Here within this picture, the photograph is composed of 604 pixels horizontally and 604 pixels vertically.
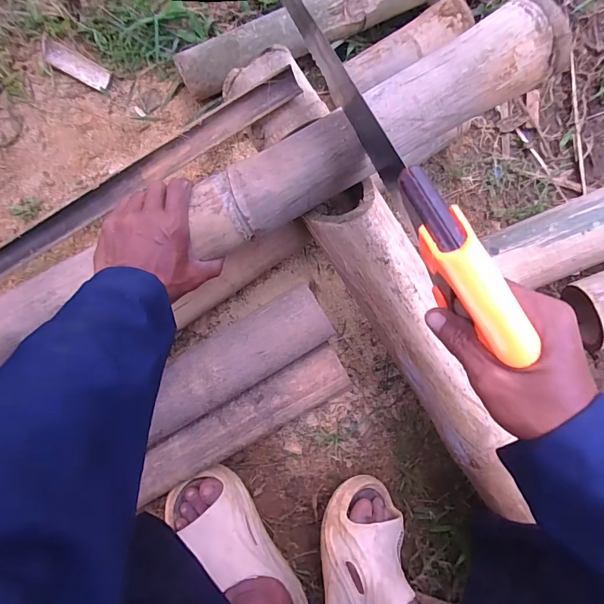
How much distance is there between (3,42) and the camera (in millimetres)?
560

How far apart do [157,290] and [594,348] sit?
439 mm

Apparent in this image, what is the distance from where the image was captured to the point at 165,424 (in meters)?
0.436

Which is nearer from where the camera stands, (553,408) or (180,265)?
(553,408)

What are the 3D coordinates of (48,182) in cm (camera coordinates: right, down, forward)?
(-36.7, -17.4, 56.6)

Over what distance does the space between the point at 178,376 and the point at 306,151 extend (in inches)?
10.83

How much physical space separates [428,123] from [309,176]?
124 millimetres

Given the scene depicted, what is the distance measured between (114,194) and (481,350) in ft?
1.254

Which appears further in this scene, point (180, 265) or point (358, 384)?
point (358, 384)

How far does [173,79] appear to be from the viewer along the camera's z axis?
1.903 ft

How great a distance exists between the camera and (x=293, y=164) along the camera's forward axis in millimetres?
375

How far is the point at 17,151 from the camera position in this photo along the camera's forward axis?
1.854ft

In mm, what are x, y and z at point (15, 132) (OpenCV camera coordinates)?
(-416, -246, 567)

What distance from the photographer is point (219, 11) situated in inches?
23.34

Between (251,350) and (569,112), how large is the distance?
0.575m

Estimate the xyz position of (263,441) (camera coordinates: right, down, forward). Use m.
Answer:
(-0.055, 0.197, 0.551)

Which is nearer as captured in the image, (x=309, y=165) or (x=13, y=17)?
(x=309, y=165)

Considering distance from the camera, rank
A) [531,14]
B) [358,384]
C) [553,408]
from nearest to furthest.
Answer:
[553,408], [531,14], [358,384]

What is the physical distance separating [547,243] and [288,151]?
30.1 cm

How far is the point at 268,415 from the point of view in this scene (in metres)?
0.477

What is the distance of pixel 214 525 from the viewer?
49.7cm

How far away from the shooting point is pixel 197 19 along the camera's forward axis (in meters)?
0.569

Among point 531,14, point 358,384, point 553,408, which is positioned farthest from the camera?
point 358,384
